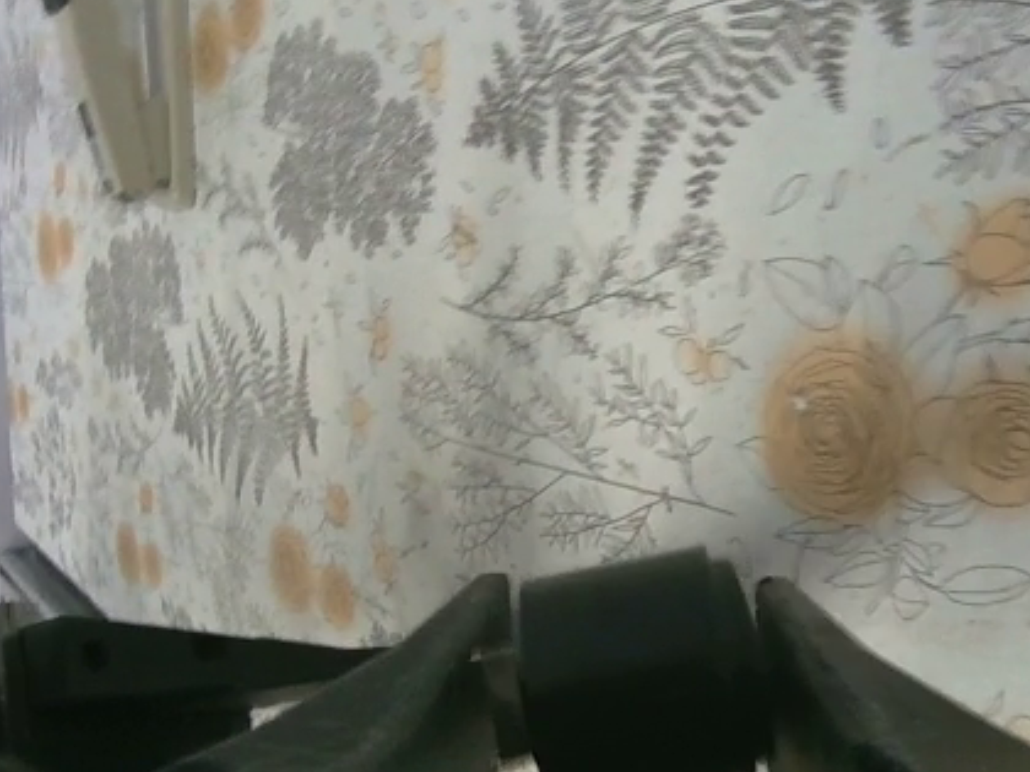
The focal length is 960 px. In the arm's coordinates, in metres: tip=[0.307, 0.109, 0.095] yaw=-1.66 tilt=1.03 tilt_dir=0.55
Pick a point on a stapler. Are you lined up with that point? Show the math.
Stapler: pixel (128, 74)
Where the gripper would land, going straight down: (632, 596)
Error right in the image ≈ -0.377 m
Error up in the image ≈ 0.168 m
Image right, in the arm's axes = (cos(yaw), sin(yaw)) = (cos(-1.66), sin(-1.66)) = (-0.089, -0.996)
Image up, in the arm's axes = (-sin(yaw), cos(yaw)) = (0.996, -0.089)
Move = error right × image right + error up × image up = -0.377 × (-0.089, -0.996) + 0.168 × (0.996, -0.089) = (0.201, 0.361) m
New position = tip + move = (0.307, 0.109) + (0.201, 0.361) = (0.508, 0.470) m
Distance to move = √(0.201² + 0.361²) = 0.413 m
Lined up (within 0.02 m)? 0.413 ≥ 0.02, so no
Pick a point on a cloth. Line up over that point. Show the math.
Cloth: pixel (908, 243)
Where the gripper would land, going straight down: (632, 596)
Error right in the image ≈ -0.004 m
Error up in the image ≈ 0.062 m
Image right, in the arm's axes = (cos(yaw), sin(yaw)) = (cos(-1.66), sin(-1.66)) = (-0.089, -0.996)
Image up, in the arm's axes = (-sin(yaw), cos(yaw)) = (0.996, -0.089)
Move = error right × image right + error up × image up = -0.004 × (-0.089, -0.996) + 0.062 × (0.996, -0.089) = (0.062, -0.002) m
New position = tip + move = (0.307, 0.109) + (0.062, -0.002) = (0.369, 0.107) m
Distance to move = √(0.062² + (-0.002)²) = 0.062 m
Lined up before the move (within 0.02 m)? 0.062 ≥ 0.02, so no
